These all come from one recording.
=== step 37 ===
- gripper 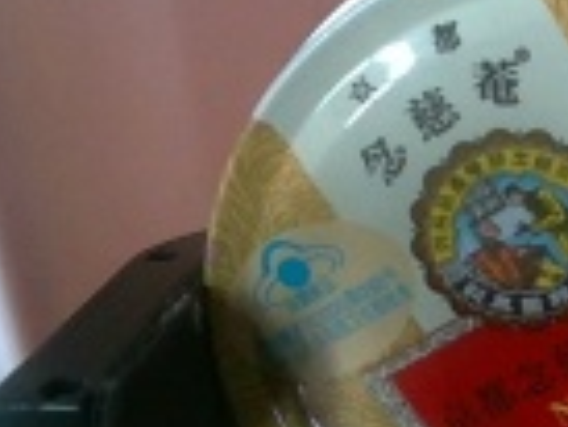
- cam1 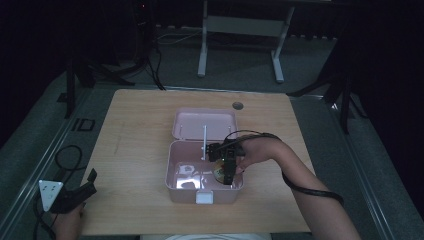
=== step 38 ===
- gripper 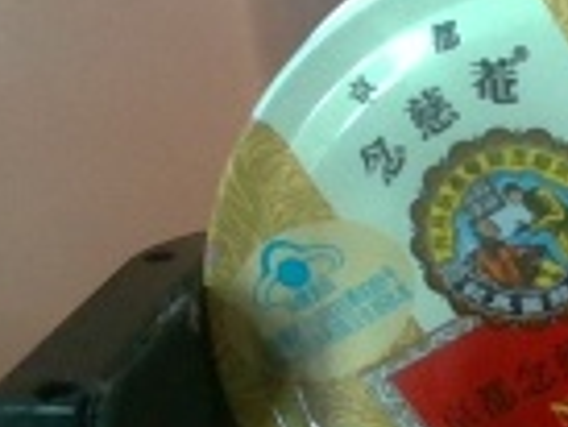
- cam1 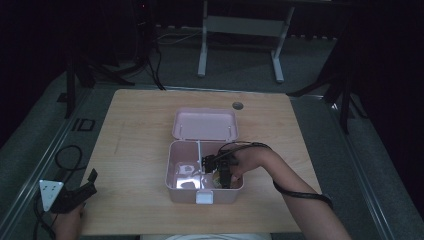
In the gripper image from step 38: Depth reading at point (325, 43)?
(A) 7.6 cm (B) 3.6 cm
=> (A) 7.6 cm
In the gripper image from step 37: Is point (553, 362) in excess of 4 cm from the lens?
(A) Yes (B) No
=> (A) Yes
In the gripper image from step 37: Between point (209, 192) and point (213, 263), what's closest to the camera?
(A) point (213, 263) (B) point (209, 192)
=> (A) point (213, 263)
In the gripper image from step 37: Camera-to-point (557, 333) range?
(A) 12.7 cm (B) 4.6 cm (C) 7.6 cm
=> (C) 7.6 cm
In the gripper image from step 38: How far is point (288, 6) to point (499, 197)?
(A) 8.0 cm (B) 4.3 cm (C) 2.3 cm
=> (A) 8.0 cm
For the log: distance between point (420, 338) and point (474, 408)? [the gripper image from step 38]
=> 0.8 cm
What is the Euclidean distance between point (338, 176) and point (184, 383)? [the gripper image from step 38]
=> 2.4 cm
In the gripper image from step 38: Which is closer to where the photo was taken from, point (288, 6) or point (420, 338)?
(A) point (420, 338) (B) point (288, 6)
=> (A) point (420, 338)
